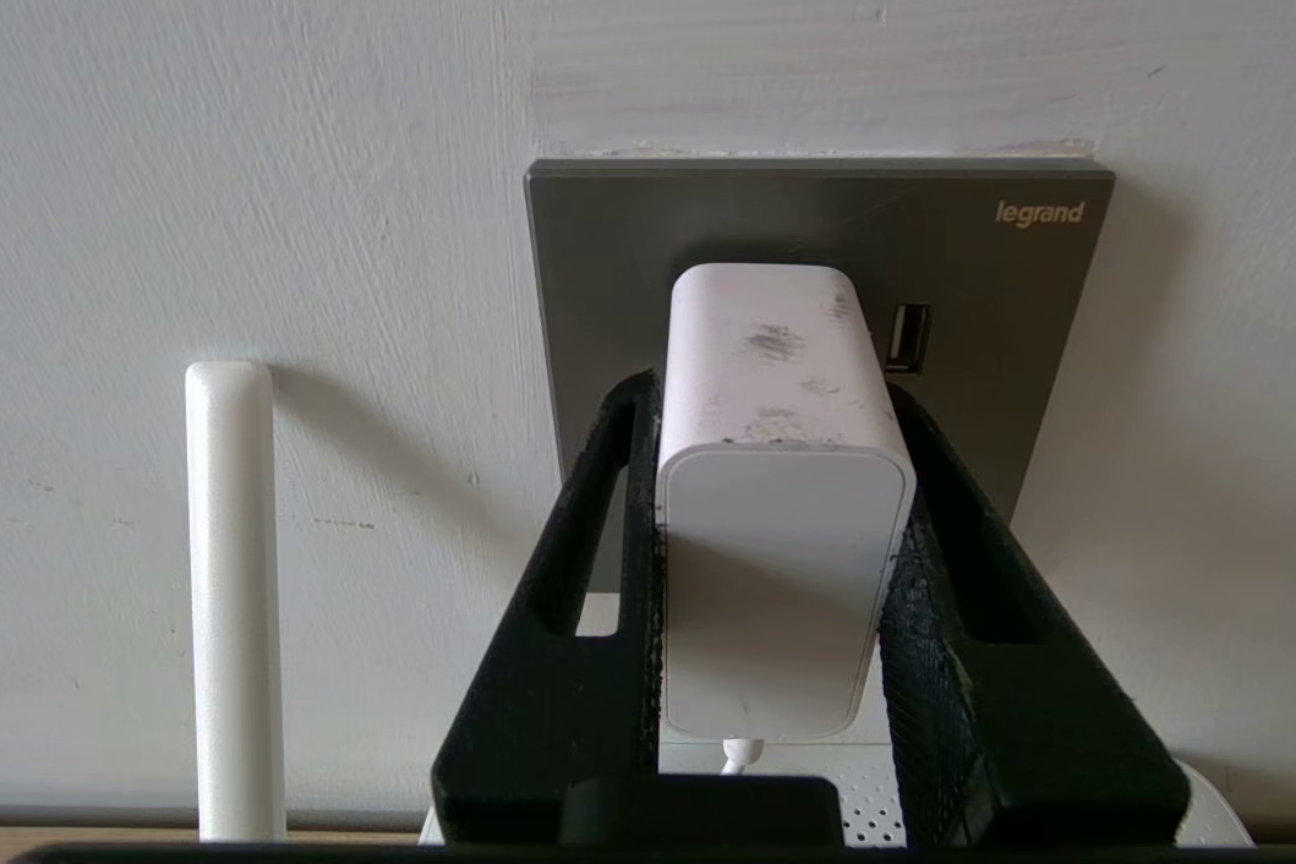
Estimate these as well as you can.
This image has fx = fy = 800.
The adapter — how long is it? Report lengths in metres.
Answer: 0.074
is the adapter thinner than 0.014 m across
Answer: no
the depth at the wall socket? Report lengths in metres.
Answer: 0.122
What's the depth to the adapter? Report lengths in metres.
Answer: 0.098
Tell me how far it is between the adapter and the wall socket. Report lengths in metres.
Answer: 0.049
